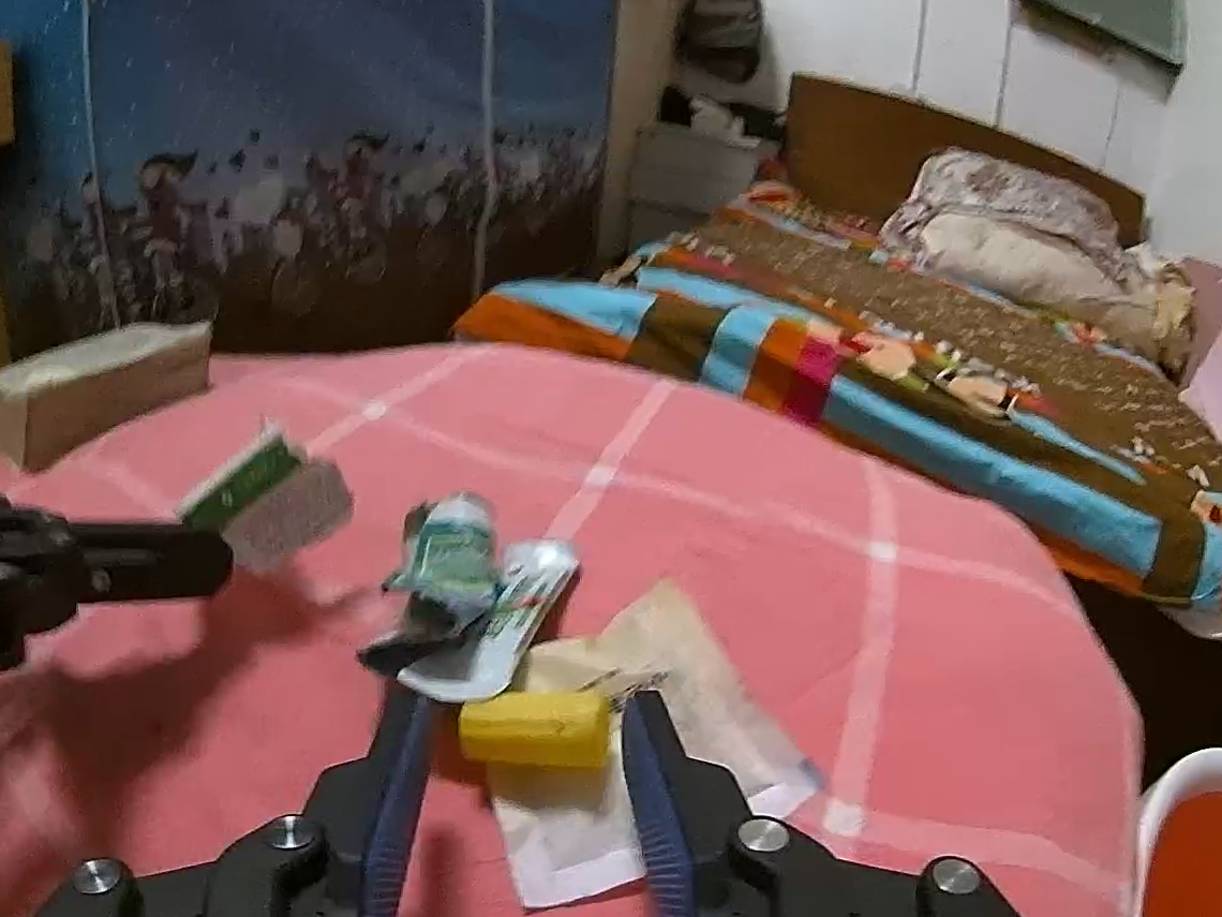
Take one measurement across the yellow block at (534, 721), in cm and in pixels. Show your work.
True size ≈ 1.4 cm
Opposite edges: (532, 764), (536, 693)
Apparent size = √((536 - 532)² + (764 - 693)²) = 71 px
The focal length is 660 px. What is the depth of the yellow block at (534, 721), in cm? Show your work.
Distance = focal length × true size / apparent size = 660 × 1.4 / 71 = 13.0 cm
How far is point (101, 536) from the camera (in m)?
0.125
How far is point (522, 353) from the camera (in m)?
0.334
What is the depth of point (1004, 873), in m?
0.106
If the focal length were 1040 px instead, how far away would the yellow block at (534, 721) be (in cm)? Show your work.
Distance = focal length × true size / apparent size = 1040 × 1.4 / 71 = 20.5 cm
